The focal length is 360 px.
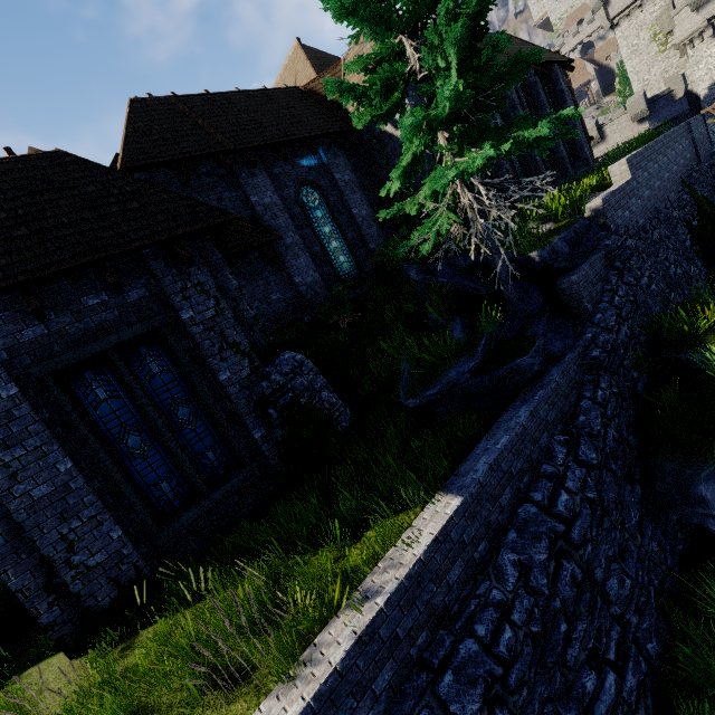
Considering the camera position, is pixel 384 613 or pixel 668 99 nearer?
pixel 384 613

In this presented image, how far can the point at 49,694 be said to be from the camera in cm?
552

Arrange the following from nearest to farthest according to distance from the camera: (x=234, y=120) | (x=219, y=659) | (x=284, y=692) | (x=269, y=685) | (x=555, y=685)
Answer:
1. (x=284, y=692)
2. (x=269, y=685)
3. (x=219, y=659)
4. (x=555, y=685)
5. (x=234, y=120)

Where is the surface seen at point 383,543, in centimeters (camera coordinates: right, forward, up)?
(36, 495, -257)

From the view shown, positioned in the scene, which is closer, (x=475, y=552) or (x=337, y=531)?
(x=475, y=552)

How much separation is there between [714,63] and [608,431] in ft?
153

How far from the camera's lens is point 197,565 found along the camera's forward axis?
22.5 ft

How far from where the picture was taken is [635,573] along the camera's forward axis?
235 inches

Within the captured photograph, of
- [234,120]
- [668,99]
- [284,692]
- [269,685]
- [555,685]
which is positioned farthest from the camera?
[668,99]

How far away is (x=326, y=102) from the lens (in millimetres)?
15281

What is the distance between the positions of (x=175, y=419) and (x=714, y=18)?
51.8 m

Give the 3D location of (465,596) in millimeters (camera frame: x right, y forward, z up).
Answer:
(1481, 4910, -3276)

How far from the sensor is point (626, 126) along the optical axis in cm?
3494

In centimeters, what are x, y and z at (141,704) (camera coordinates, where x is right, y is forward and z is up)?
(-271, 448, -434)

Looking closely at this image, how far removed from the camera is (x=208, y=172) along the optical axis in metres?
11.4

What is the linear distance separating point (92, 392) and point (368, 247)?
35.7ft

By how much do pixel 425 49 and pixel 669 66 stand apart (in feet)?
161

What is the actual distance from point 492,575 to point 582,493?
2.32 m

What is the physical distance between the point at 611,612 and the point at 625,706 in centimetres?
112

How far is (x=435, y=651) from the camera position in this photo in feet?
14.5

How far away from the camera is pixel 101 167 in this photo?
8.08 meters

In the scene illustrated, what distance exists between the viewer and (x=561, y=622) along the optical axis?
494 centimetres

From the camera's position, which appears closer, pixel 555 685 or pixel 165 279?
pixel 555 685
